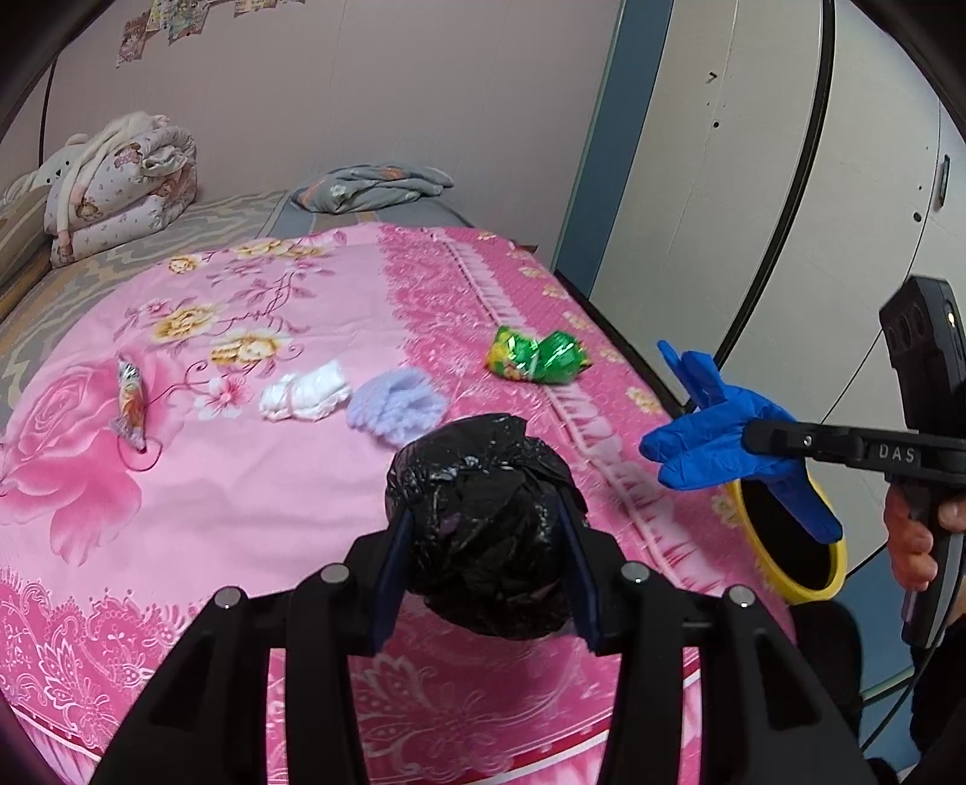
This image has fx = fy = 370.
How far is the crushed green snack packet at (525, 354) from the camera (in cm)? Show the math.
True size ≈ 10.6 cm
Opposite edges: (489, 351), (589, 361)
Size in pixels = √((589 - 489)² + (361 - 351)²) = 100 px
Distance from the camera = focal length × true size / size in pixels = 370 × 10.6 / 100 = 39.2 cm
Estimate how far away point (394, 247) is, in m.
0.620
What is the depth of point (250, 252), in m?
0.576
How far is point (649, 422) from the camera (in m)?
0.389
